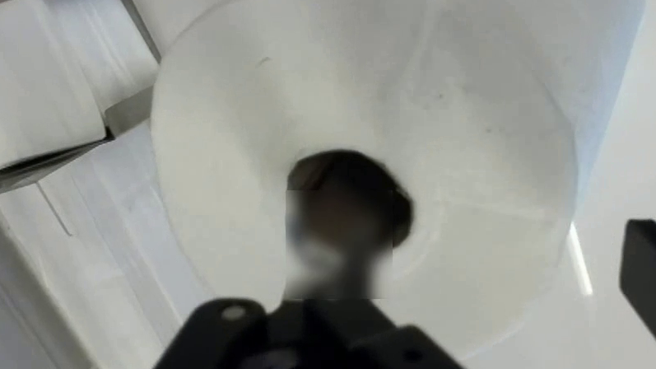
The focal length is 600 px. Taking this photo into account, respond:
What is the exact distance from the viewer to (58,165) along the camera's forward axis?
529 mm

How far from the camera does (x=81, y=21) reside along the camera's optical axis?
51.3 cm

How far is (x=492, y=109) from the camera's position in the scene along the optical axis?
18.2cm

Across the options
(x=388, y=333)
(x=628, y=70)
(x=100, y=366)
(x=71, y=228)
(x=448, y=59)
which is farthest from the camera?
(x=100, y=366)

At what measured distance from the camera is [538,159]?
18.3cm

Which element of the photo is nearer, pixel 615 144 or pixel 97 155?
pixel 615 144

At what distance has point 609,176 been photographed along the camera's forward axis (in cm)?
48.8

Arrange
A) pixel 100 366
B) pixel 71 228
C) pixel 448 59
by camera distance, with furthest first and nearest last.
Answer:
1. pixel 100 366
2. pixel 71 228
3. pixel 448 59

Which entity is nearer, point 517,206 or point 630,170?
point 517,206

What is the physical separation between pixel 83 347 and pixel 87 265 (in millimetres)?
126

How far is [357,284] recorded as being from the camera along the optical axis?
0.127m

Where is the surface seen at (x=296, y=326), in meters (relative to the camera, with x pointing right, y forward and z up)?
(-0.006, 0.120, -0.028)

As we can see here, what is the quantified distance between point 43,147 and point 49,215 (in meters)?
0.065

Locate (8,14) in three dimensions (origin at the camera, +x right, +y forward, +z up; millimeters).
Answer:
(-248, 500, 134)

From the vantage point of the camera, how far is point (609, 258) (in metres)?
0.520

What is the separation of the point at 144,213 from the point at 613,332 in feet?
1.522

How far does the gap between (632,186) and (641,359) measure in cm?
18.3

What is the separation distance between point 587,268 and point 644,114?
153mm

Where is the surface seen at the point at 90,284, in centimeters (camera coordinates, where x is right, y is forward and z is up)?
(-20.7, 55.9, -8.8)

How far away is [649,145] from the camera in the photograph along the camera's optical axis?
465 mm

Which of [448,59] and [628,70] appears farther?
[628,70]

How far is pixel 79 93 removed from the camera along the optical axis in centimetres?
51.7

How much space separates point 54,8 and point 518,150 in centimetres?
42.9
